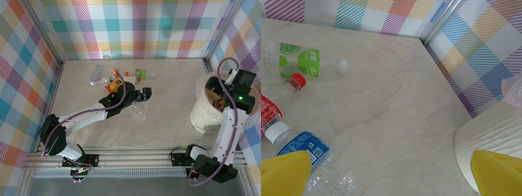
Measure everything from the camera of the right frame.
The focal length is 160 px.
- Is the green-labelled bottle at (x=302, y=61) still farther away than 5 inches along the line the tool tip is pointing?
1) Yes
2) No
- 1
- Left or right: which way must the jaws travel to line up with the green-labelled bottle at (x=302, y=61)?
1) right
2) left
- 2
